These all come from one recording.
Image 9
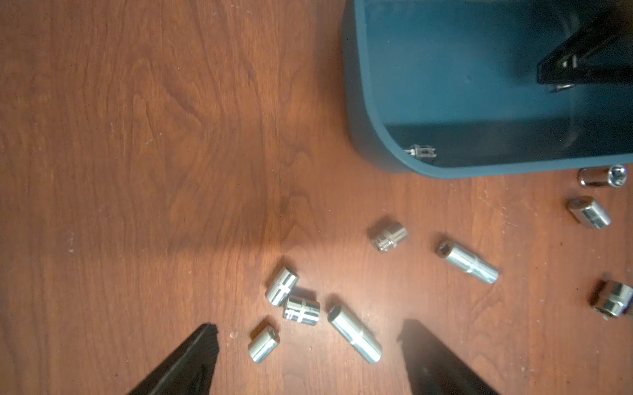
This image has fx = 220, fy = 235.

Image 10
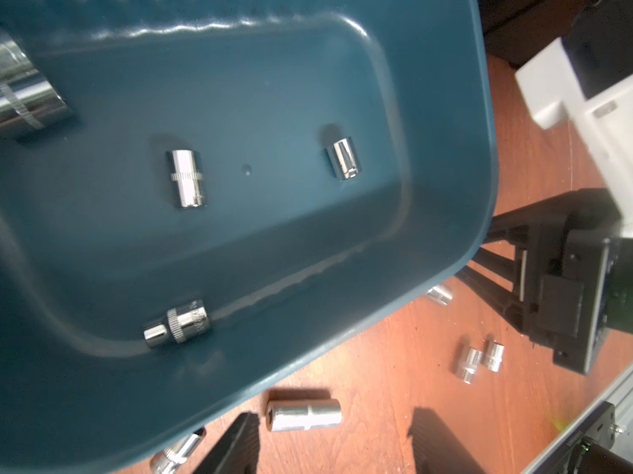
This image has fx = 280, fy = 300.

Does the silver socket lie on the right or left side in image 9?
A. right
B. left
A.
